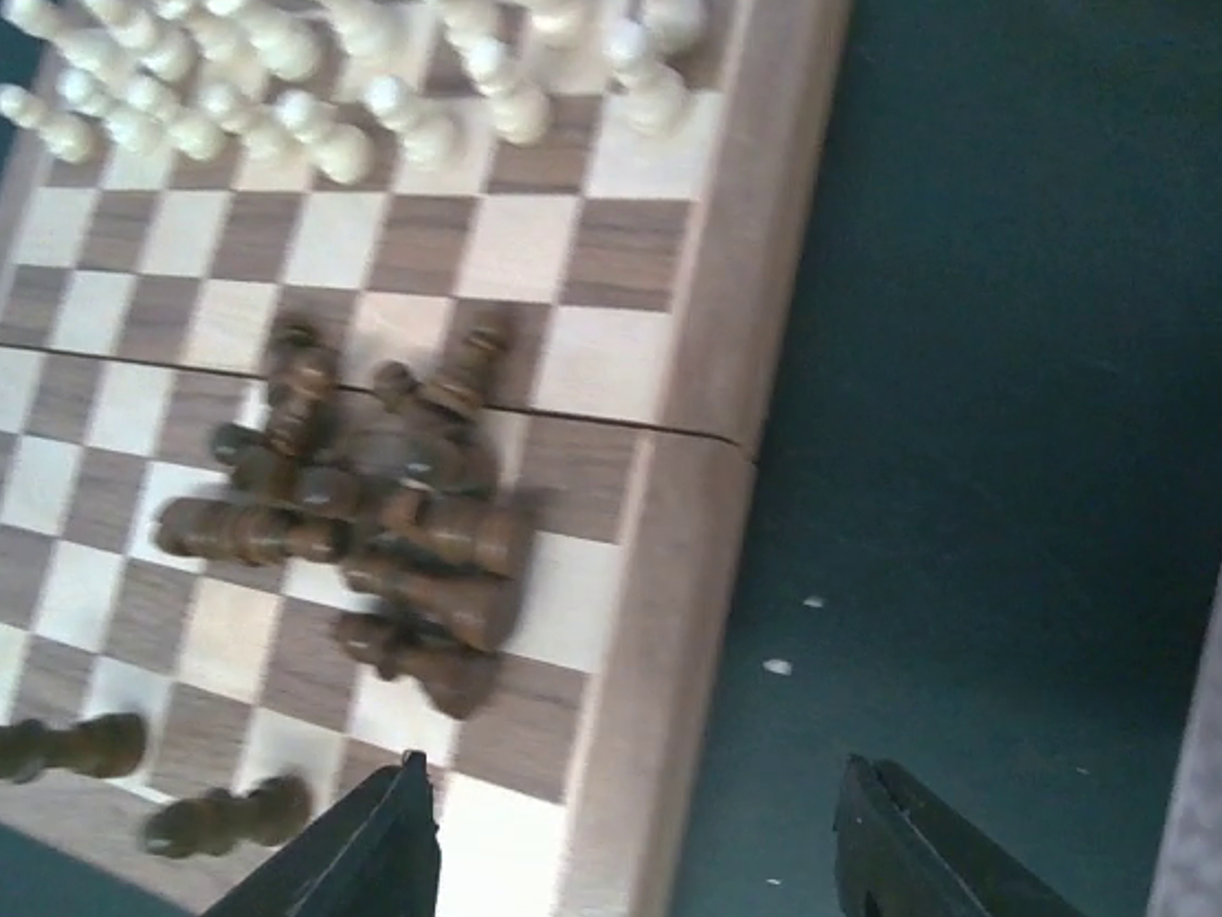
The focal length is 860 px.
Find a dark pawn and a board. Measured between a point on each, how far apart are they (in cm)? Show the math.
Dark pawn: pixel (207, 825), depth: about 18.7 cm
Board: pixel (128, 286), depth: about 27.6 cm
Difference in the image plane: about 15.7 cm
Depth difference = 27.6 - 18.7 = 8.9 cm
Distance = sqrt(difference in the image plane^2 + depth difference^2) = sqrt(15.7^2 + 8.9^2) = 18.0 cm
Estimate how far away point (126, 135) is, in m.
0.28
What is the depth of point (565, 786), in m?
0.19
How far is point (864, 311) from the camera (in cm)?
21.5
